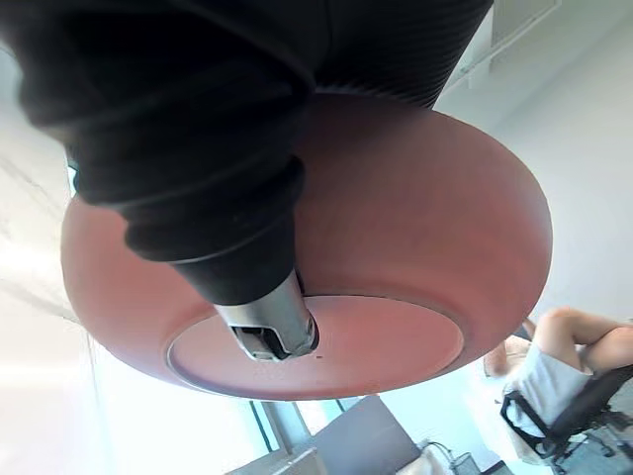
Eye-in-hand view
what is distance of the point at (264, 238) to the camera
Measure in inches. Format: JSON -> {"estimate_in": 2.5}
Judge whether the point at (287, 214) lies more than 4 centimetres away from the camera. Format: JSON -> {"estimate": true}
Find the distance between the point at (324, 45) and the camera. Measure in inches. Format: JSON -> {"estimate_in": 2.6}
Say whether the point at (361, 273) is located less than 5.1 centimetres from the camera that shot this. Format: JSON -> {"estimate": false}
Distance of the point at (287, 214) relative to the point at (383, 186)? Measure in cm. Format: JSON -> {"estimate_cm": 3.6}
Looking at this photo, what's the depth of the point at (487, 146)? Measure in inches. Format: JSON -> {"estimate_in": 3.8}
